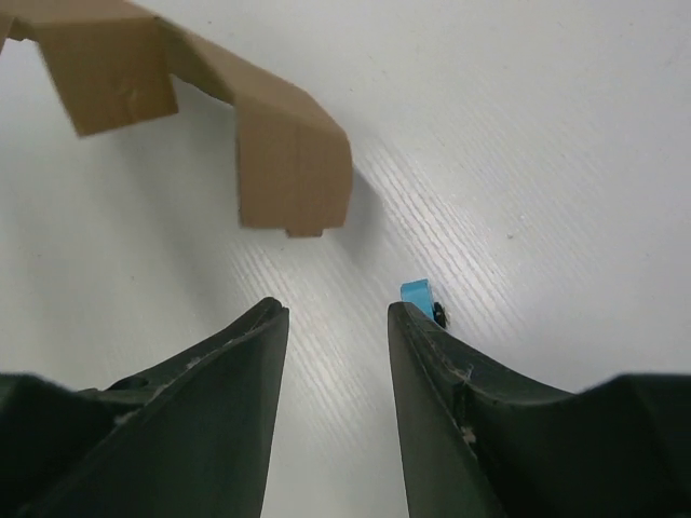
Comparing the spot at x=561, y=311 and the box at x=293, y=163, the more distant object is the spot at x=561, y=311.
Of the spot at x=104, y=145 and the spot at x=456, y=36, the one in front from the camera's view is the spot at x=456, y=36.
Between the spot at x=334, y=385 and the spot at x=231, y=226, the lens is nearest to the spot at x=334, y=385.
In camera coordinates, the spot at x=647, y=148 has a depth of 23.3 centimeters.
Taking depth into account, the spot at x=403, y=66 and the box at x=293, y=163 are 15.3 centimeters apart.
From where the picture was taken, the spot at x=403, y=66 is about 29.0 centimeters away.
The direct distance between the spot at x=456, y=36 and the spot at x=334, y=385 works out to 24.2 centimeters.
